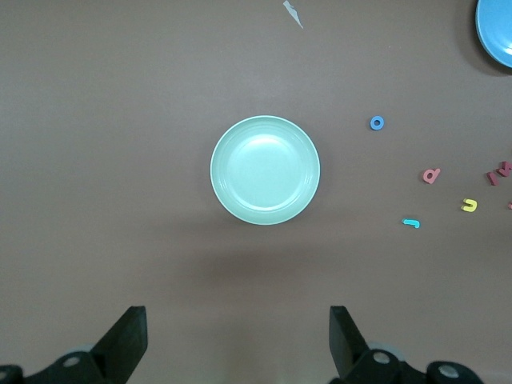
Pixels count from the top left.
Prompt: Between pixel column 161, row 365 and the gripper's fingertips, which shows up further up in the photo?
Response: the gripper's fingertips

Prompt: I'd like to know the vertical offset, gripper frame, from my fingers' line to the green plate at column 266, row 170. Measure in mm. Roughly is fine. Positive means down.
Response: -73

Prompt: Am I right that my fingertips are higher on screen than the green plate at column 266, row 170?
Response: no

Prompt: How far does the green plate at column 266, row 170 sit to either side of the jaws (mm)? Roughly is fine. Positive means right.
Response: 24

